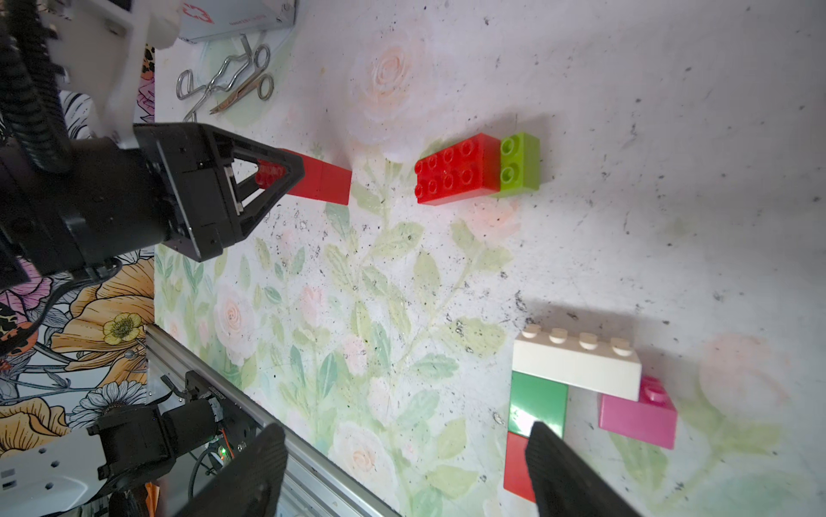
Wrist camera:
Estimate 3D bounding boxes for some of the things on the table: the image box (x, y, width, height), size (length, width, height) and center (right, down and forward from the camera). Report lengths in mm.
green toy brick: [493, 132, 47, 65], [32, 23, 32], [69, -54, 194] mm

